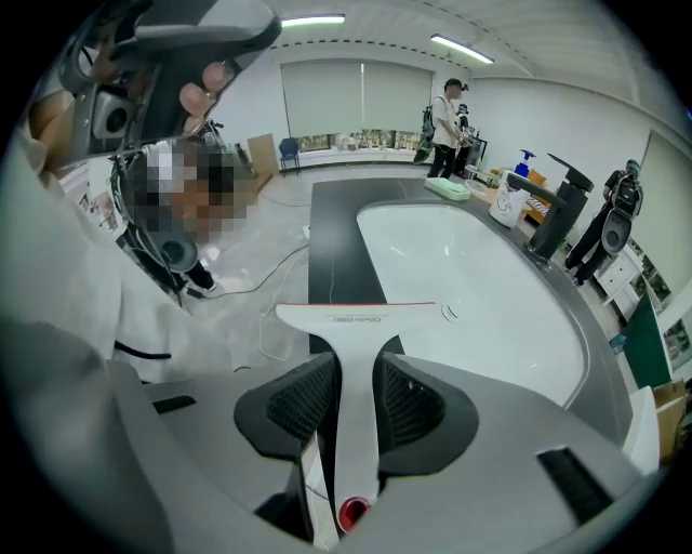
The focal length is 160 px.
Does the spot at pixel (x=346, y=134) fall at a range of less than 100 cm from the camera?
No.
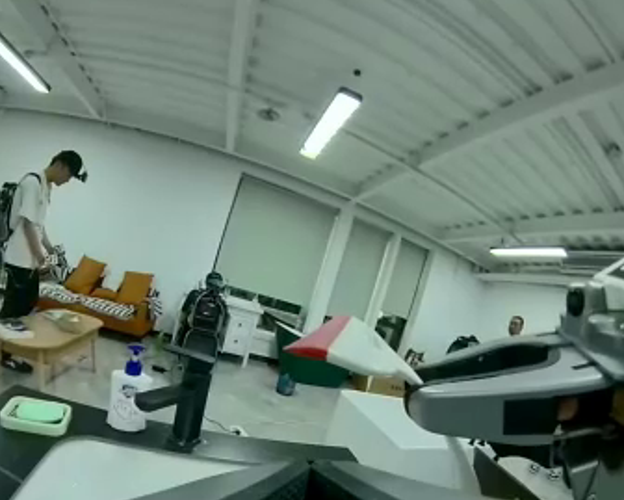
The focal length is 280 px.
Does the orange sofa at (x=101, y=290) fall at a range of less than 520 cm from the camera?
Yes.
